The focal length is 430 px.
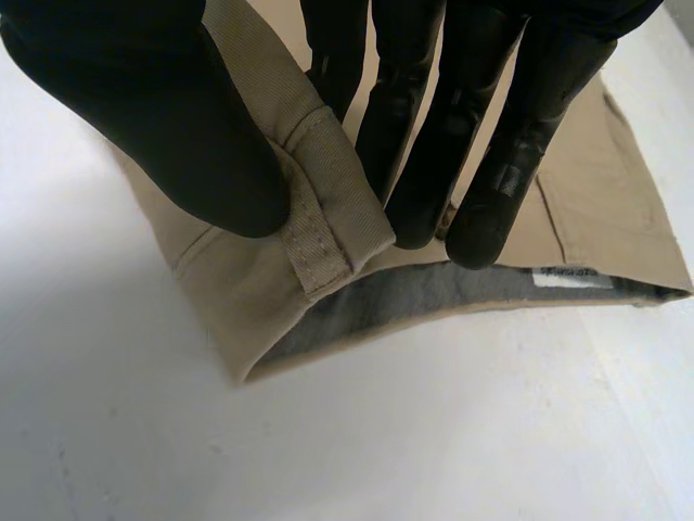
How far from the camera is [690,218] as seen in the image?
46.0 centimetres

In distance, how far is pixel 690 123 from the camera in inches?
20.33

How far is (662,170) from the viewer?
0.46m

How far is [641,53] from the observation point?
0.53 m
